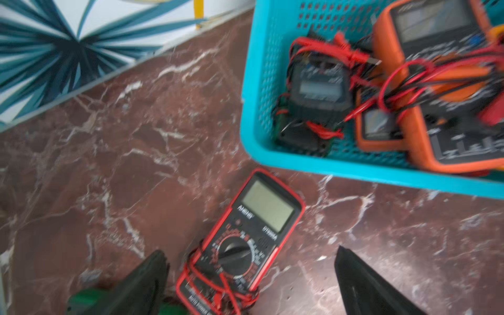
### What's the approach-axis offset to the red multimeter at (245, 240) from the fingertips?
About 96 mm

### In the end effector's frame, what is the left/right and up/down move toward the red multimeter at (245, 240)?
Left by 7 mm; down by 106 mm

